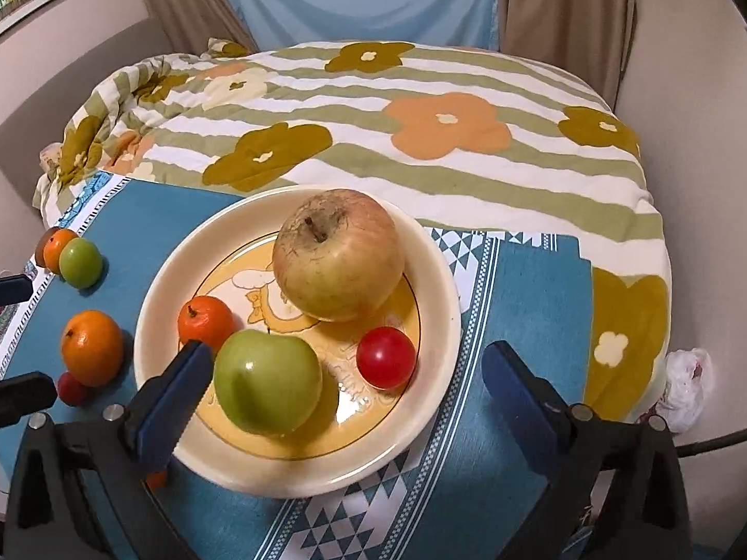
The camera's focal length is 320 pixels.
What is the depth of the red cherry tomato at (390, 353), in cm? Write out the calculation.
True size: about 3.1 cm
Endpoints: (368, 384), (405, 334)
Size in pixels = sqrt((405 - 368)^2 + (384 - 334)^2) = 62 px
Depth = focal length * true size / size in pixels = 320 * 3.1 / 62 = 16.0 cm
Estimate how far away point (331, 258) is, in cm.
14.6
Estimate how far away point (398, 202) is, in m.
0.52
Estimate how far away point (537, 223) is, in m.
0.43
